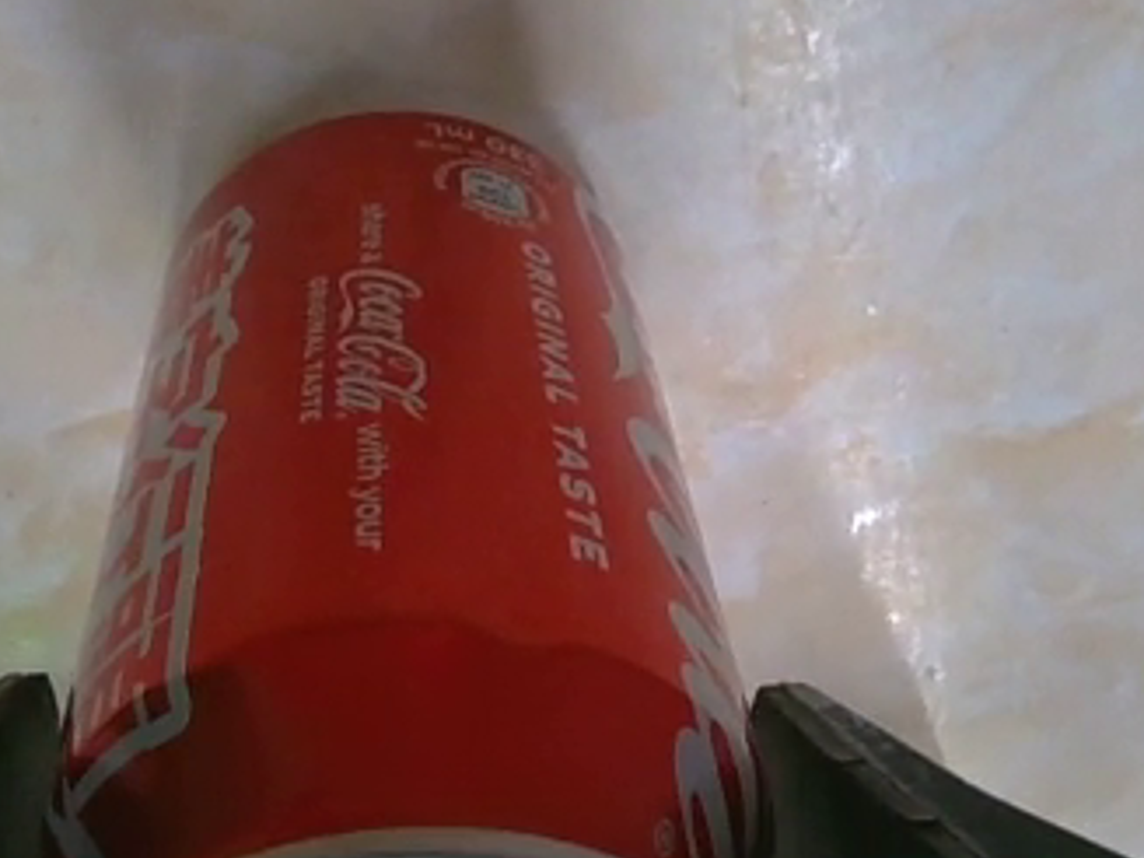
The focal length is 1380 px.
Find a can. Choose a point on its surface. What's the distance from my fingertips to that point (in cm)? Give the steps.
Where the fingertips would meet: pixel (405, 688), depth ≈ 14.9 cm
Can: pixel (407, 814), depth ≈ 9.7 cm
Ahead = object depth − fingertip depth = 9.7 − 14.9 = -5.2 cm
Right of the fingertips ≈ 0.1 cm
Down from the fingertips ≈ 0.2 cm
Total distance = √(ahead² + right² + down²) = √((-5.2)² + 0.1² + 0.2²) = 5.2 cm
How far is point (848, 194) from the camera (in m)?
0.193
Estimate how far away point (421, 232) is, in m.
0.151
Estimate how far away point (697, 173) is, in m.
0.190
